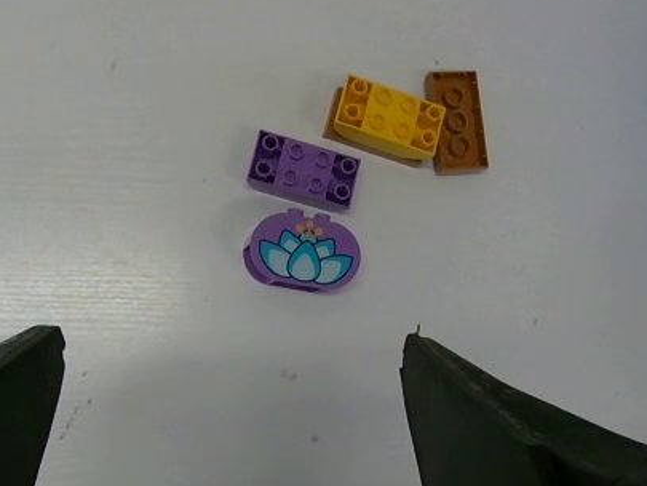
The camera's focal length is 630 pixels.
How long is the yellow brick seen at [384, 119]?
about 6 centimetres

With the gripper opened to 7.1 centimetres, will the purple brick seen at [294, 170] fit between the fingers? (yes/no)
yes

How long is the purple brick seen at [294, 170] in actual size?
about 6 centimetres

width of the yellow brick seen at [384, 119]?
about 4 centimetres

How far is the yellow brick seen at [384, 119] from where the picture was taken?
about 36 centimetres

